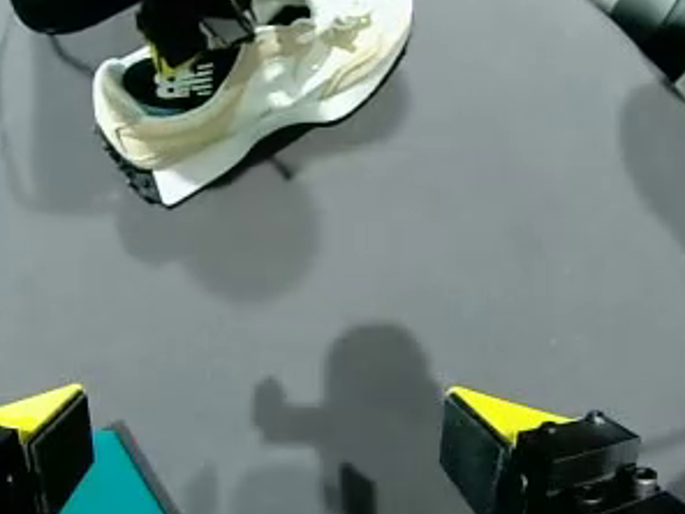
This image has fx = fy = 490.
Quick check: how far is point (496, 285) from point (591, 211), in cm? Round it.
roughly 11 cm

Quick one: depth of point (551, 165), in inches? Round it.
Depth: 15 in.

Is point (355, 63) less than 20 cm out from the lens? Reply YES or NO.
NO

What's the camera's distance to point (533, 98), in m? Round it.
0.40 m from the camera.

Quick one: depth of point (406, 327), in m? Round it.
Close to 0.35 m.

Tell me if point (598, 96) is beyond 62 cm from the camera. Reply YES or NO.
NO

